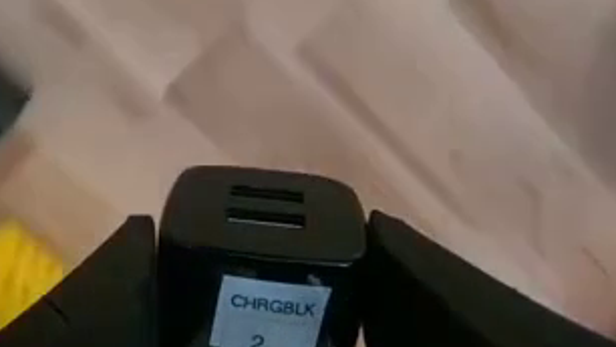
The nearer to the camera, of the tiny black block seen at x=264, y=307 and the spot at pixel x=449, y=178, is the tiny black block seen at x=264, y=307.
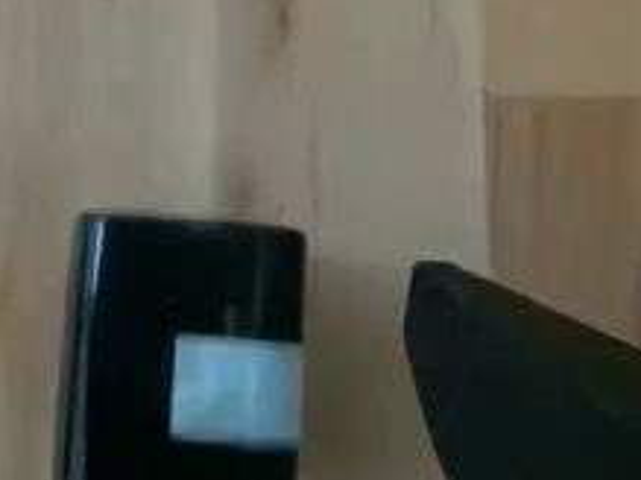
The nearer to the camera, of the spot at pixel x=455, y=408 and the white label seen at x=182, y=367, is the spot at pixel x=455, y=408.
